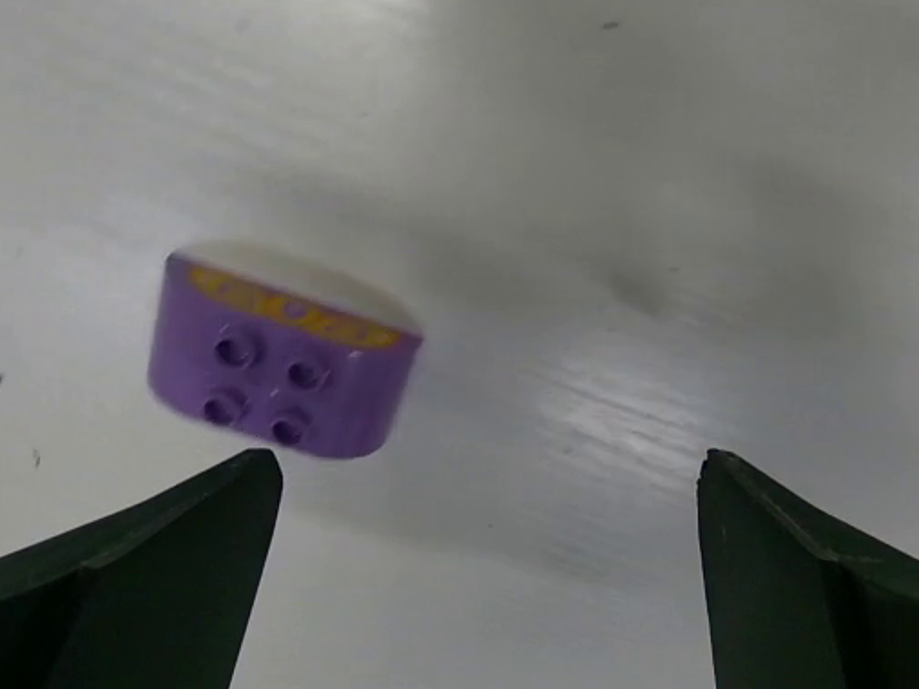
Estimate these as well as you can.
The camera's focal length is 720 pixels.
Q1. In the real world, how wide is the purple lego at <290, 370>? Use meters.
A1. 0.034

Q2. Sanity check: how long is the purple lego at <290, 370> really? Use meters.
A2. 0.059

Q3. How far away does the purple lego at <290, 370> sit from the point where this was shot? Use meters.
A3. 0.161

